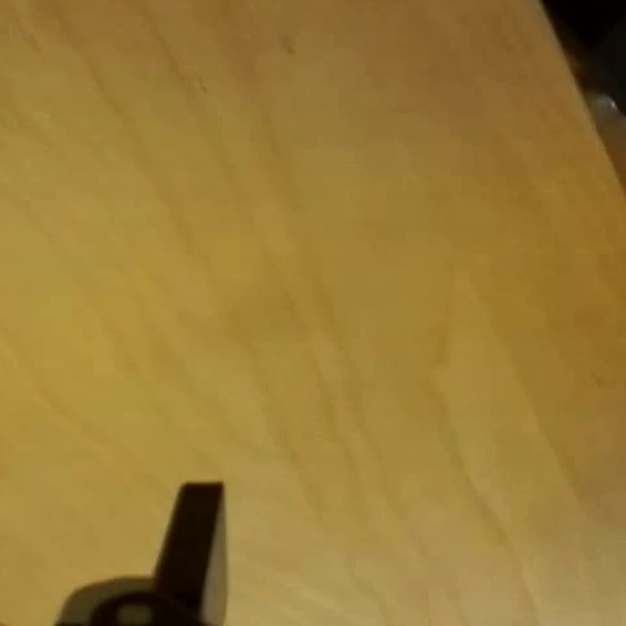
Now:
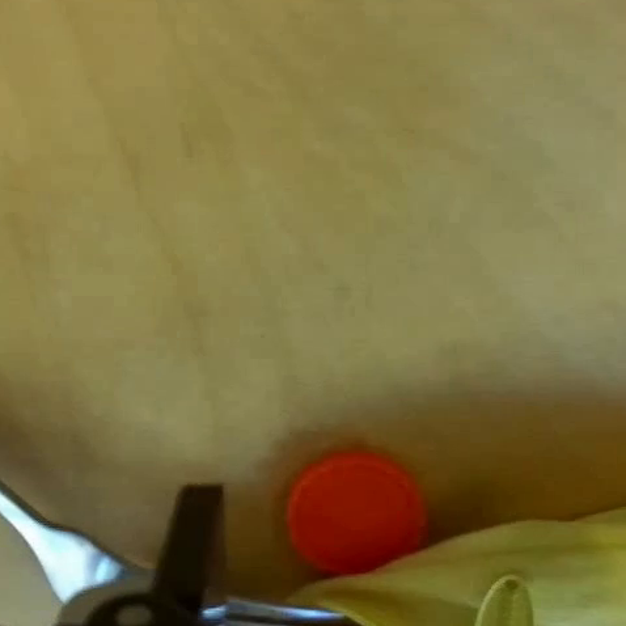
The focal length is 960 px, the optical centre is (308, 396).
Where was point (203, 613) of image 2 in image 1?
on the gripper
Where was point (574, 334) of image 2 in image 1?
out of view
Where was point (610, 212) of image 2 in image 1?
out of view
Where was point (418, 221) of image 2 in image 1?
out of view
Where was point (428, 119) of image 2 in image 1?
out of view
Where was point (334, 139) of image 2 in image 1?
out of view
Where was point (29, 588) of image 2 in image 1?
out of view
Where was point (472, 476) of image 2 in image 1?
out of view
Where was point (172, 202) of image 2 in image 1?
out of view
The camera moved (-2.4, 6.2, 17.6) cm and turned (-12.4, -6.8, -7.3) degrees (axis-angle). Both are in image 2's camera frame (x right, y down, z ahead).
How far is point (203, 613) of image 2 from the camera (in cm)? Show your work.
Match in image 1: it moves with the camera, so can't triangulate
Depth by eye ≈ 12.8 cm
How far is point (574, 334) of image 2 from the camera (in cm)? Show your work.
Match in image 1: out of view, so can't triangulate
Depth by eye ≈ 20.4 cm
